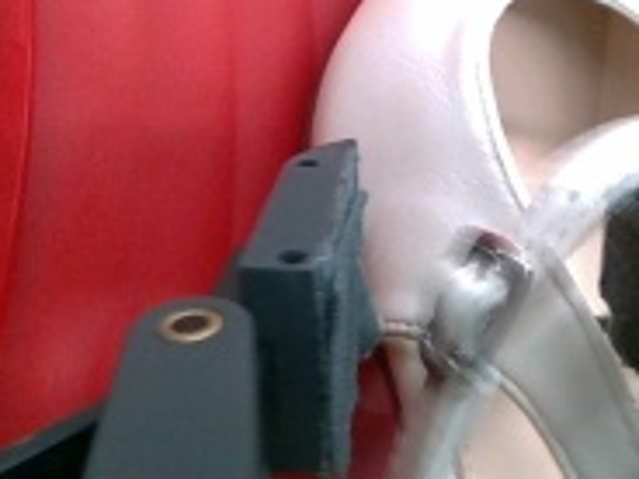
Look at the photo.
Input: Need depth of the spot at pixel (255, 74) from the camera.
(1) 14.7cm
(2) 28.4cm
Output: (1) 14.7cm
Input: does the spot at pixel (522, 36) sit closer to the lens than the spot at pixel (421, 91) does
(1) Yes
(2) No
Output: (2) No
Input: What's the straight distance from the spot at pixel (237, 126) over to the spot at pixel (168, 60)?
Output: 1.8cm
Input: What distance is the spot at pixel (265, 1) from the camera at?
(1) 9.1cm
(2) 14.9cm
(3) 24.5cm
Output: (2) 14.9cm
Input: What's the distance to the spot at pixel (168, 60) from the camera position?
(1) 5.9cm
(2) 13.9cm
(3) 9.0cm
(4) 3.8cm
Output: (2) 13.9cm
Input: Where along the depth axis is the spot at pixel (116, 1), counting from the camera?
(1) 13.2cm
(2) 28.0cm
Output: (1) 13.2cm
